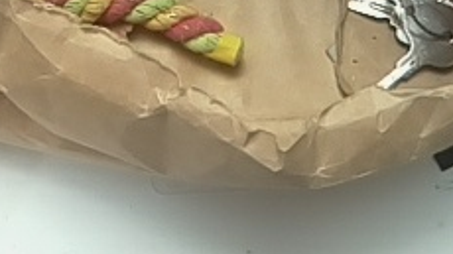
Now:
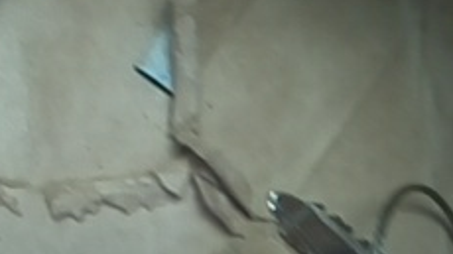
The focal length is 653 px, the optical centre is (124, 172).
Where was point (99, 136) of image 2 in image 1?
out of view
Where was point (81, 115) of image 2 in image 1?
out of view
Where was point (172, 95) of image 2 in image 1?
out of view
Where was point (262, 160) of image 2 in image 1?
out of view
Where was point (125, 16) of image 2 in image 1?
out of view
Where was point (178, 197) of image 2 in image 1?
out of view
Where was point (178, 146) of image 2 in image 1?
out of view
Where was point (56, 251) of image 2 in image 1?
out of view
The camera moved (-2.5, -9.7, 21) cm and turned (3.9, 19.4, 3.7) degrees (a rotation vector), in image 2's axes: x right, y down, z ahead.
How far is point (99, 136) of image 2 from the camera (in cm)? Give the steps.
Match in image 1: out of view, so can't triangulate
Depth ~ 11.4 cm
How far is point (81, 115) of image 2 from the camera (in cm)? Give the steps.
Match in image 1: out of view, so can't triangulate
Depth ~ 11.4 cm
